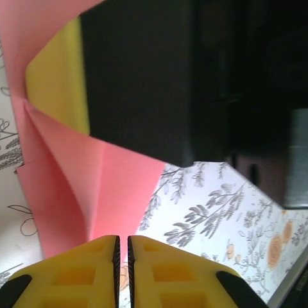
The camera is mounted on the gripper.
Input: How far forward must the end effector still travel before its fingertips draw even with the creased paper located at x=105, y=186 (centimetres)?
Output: It's 4.4 cm.
